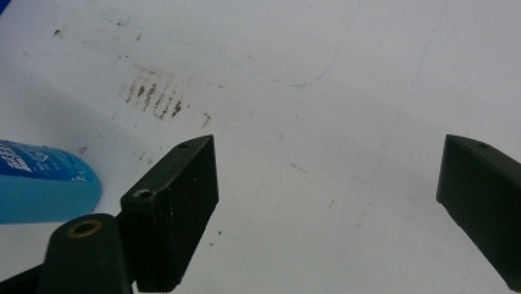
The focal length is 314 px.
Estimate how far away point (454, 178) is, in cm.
9.8
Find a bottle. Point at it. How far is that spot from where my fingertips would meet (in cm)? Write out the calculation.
Where the fingertips would meet: at (323, 155), depth ~ 11.2 cm
Bottle: at (44, 183), depth ~ 23.3 cm
Forward = object depth - fingertip depth = 23.3 - 11.2 = 12.1 cm
Right of the fingertips ~ -20.0 cm
Down from the fingertips ~ 2.9 cm
Straight-line distance = sqrt(forward**2 + right**2 + down**2) = sqrt(12.1**2 + (-20.0)**2 + 2.9**2) = 23.6 cm
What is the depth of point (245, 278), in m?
0.25
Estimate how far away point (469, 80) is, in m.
0.26
